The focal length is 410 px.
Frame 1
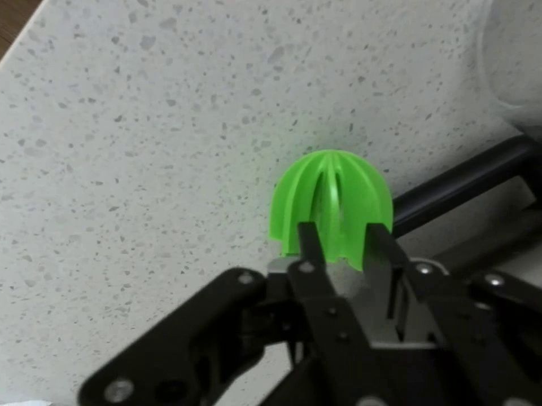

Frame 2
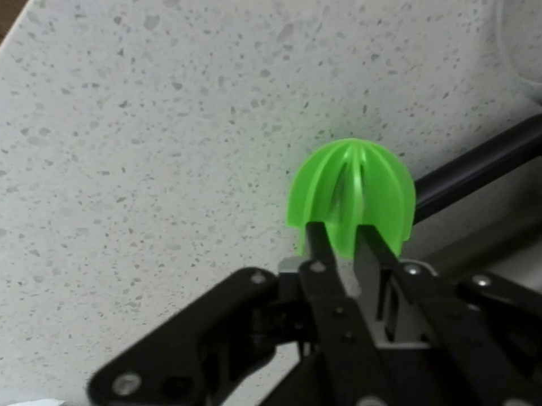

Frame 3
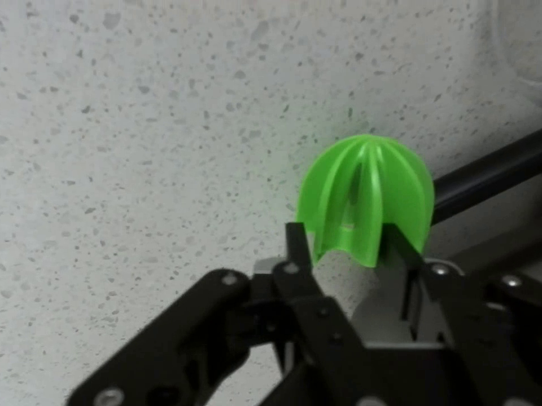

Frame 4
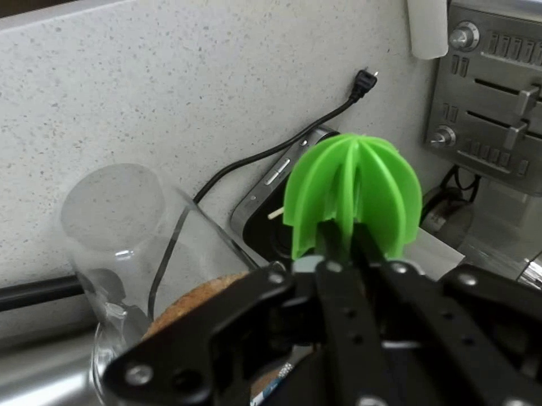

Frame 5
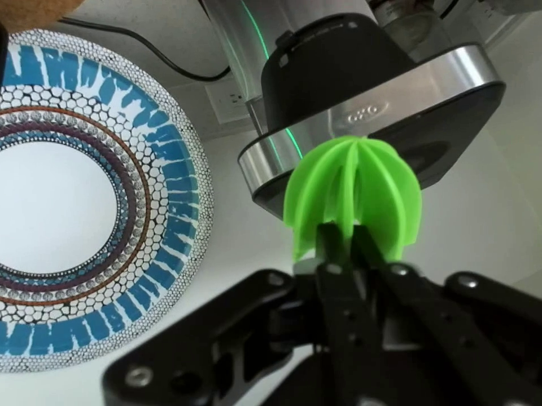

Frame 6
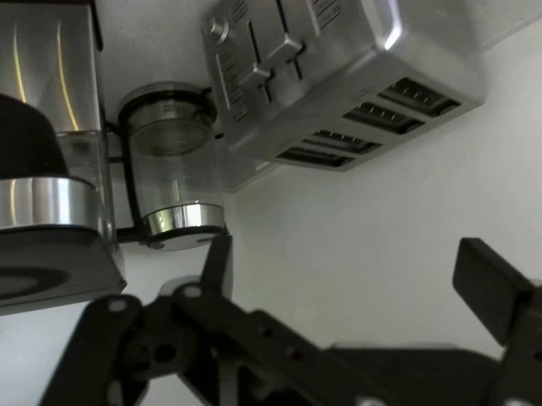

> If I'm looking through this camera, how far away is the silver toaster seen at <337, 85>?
0.436 m, roughly.
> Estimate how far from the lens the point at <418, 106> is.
0.529 m, roughly.
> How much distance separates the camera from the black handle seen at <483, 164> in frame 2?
Somewhere near 0.214 m.
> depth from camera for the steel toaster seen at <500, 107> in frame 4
Somewhere near 0.553 m.
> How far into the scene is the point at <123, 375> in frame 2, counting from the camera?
It's about 0.083 m away.
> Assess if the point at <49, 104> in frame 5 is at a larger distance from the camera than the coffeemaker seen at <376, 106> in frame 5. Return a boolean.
true
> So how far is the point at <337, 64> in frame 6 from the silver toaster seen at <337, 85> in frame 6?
Close to 0.022 m.
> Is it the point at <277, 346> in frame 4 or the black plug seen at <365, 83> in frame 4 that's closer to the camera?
The point at <277, 346> in frame 4 is nearer.
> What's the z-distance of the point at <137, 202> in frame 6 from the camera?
Depth: 0.691 m.
